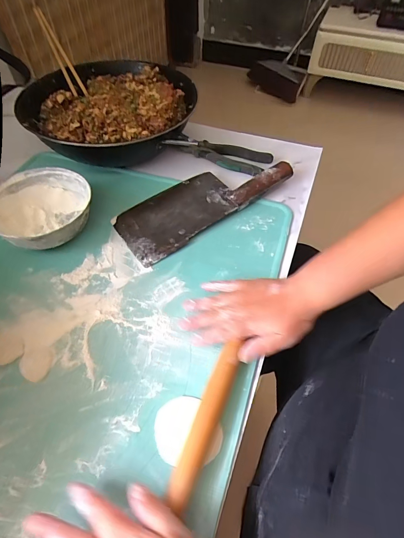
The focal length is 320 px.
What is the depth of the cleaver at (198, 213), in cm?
51.8
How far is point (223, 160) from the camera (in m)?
0.587
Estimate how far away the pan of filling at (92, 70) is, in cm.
60.6
